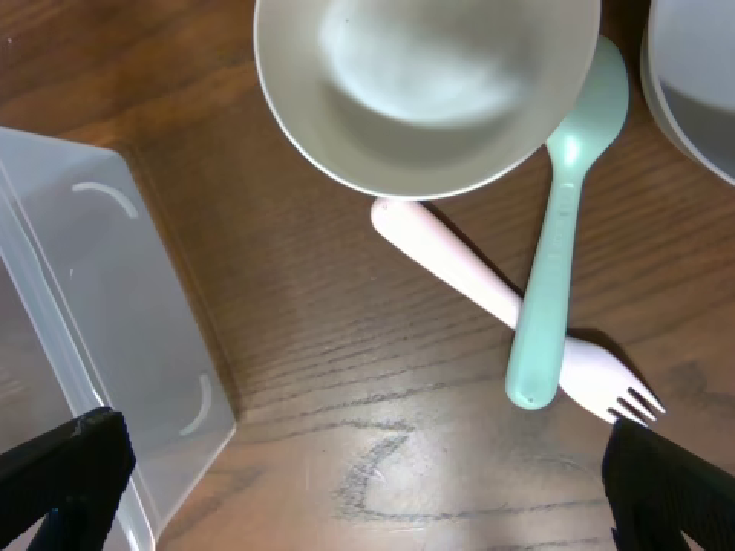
Which sits further from the lens, the surface at 19,153 or the surface at 233,458?
Answer:
the surface at 233,458
What's the camera's distance to the surface at 343,219? Use cm.
Answer:
23.4 cm
What's the depth to the surface at 328,319? Use cm.
Answer:
24.3 cm
The surface at 161,26 is how far from the camera? Use cm.
Answer:
23.6 cm
